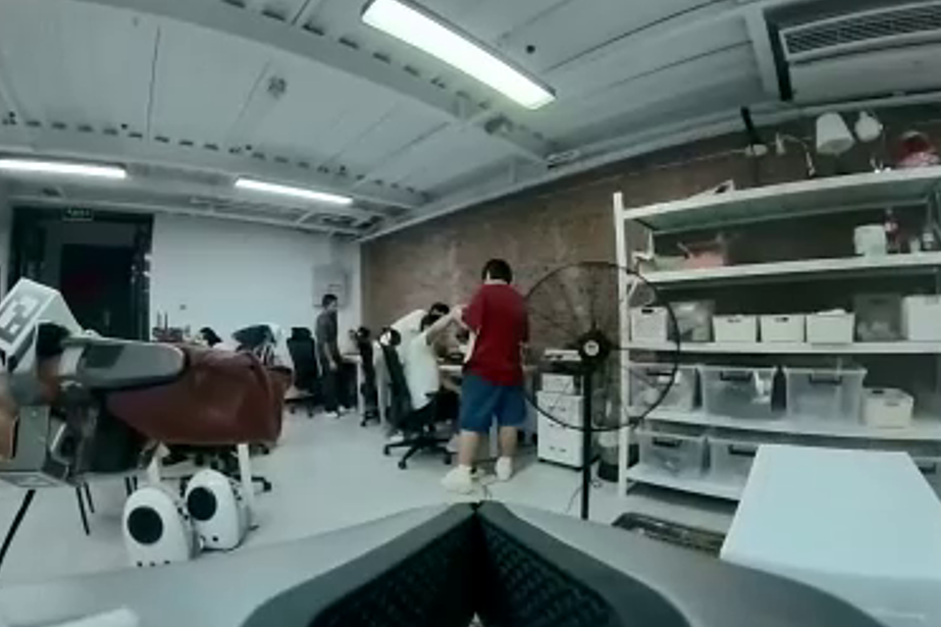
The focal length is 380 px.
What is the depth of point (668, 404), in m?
2.198
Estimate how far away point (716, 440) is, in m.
1.958
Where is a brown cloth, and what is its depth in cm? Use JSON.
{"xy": [224, 399], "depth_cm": 24.6}
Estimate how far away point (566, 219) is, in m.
3.401
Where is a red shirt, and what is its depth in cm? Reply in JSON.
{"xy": [495, 313], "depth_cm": 251.3}
